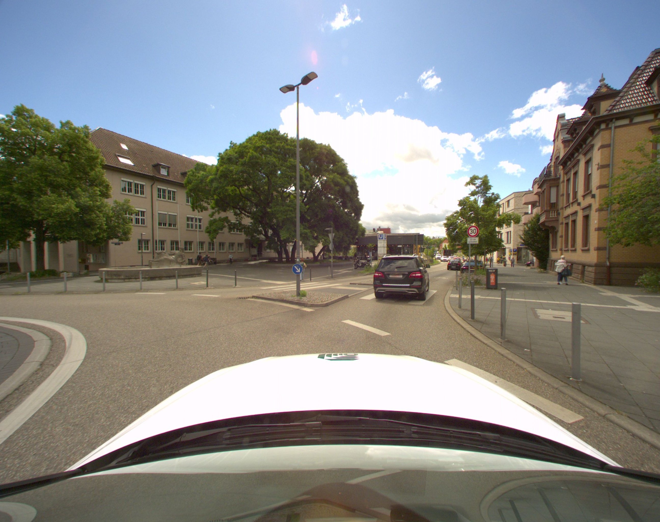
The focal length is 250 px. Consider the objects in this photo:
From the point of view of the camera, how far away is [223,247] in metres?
41.5

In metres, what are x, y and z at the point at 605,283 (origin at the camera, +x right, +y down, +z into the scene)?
(14.86, 1.29, 13.53)

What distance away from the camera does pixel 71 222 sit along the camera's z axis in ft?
61.6

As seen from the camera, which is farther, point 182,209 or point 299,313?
point 182,209

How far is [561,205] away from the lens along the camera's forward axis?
21.0 metres

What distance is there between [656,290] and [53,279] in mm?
34306

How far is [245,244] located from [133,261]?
17601 mm

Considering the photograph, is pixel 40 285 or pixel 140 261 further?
pixel 140 261

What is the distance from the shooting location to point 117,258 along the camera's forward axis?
28.5 meters

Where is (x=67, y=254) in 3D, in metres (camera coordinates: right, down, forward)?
(-26.95, -0.48, 24.89)

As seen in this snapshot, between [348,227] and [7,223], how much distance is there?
2734 centimetres

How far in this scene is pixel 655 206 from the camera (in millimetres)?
9346

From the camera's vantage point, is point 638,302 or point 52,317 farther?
point 638,302

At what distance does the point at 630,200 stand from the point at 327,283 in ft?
50.2

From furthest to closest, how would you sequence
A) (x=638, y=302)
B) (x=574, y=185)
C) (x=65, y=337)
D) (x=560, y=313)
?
1. (x=574, y=185)
2. (x=638, y=302)
3. (x=560, y=313)
4. (x=65, y=337)

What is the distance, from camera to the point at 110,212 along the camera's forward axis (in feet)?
71.6

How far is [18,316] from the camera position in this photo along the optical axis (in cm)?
690

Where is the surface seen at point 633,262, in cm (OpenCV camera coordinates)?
(1581, 14, 1307)

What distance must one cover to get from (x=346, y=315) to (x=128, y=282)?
49.3 ft

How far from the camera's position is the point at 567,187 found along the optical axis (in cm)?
1975

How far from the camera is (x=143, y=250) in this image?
31.0 m

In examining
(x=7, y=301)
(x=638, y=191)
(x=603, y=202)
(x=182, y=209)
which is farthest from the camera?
(x=182, y=209)

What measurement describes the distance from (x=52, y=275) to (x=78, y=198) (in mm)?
6646
